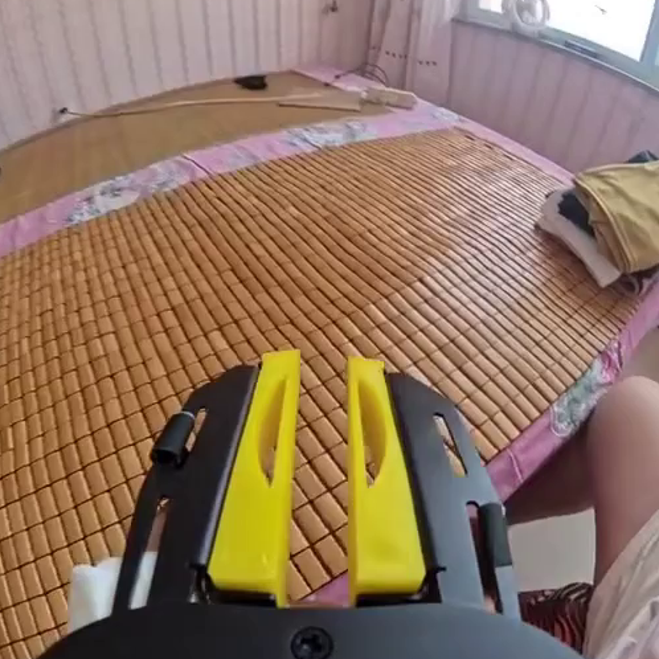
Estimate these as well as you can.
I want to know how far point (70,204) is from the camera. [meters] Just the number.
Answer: 0.791
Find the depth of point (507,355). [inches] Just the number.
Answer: 20.4
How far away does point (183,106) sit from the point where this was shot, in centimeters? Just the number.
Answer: 129.1
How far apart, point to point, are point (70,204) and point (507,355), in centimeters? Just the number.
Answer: 103.0
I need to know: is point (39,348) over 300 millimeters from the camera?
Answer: yes
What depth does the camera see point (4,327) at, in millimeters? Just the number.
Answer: 515
